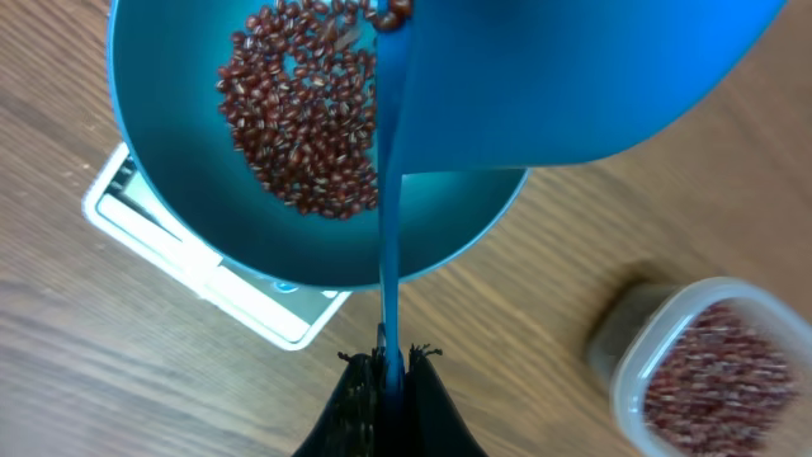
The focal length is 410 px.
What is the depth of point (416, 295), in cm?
28.0
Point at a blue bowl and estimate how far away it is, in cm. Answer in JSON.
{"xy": [168, 39], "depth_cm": 17.1}
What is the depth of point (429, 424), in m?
0.06
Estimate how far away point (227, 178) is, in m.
0.20
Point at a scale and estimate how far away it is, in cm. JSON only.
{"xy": [286, 311], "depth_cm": 25.3}
